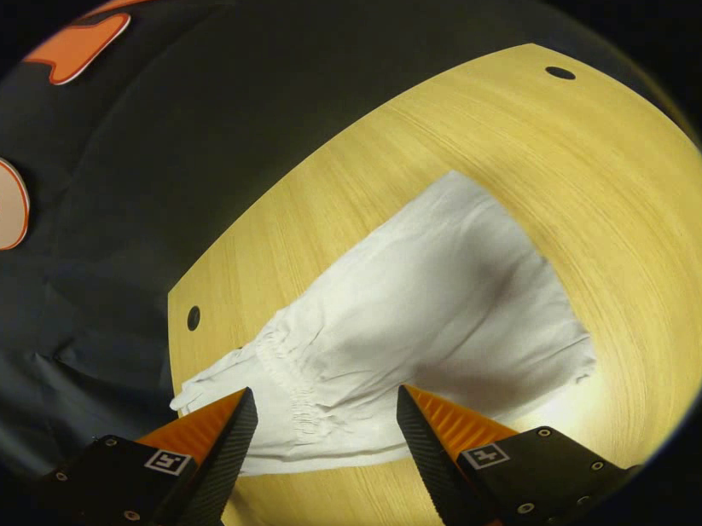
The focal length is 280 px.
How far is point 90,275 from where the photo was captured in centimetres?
37.3

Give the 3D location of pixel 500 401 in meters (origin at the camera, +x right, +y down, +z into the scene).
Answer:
(0.114, 0.111, 0.155)

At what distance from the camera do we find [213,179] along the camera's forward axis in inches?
15.24

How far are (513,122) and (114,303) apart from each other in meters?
0.841

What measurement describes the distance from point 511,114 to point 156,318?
2.784 feet

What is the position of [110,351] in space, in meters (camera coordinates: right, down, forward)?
(-0.625, 0.259, 0.471)

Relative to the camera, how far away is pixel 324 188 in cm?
40.3

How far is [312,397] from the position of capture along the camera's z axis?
0.243m

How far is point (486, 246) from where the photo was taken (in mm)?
202

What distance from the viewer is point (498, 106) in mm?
279

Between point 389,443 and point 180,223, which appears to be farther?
point 180,223

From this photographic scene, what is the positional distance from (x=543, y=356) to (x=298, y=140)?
45.2cm

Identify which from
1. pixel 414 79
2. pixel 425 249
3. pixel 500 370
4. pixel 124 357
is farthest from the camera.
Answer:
pixel 124 357

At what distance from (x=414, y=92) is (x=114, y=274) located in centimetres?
70.4

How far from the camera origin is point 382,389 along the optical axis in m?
0.208

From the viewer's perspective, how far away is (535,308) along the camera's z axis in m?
0.165

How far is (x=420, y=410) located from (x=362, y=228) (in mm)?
263

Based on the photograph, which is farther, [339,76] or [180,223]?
[180,223]

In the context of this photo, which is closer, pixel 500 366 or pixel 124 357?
pixel 500 366

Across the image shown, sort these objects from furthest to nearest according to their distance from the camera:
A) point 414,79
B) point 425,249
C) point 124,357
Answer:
point 124,357 → point 414,79 → point 425,249

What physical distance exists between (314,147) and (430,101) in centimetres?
21.8

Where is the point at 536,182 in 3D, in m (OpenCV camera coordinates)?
(0.203, -0.100, 0.232)

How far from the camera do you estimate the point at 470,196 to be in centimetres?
22.4
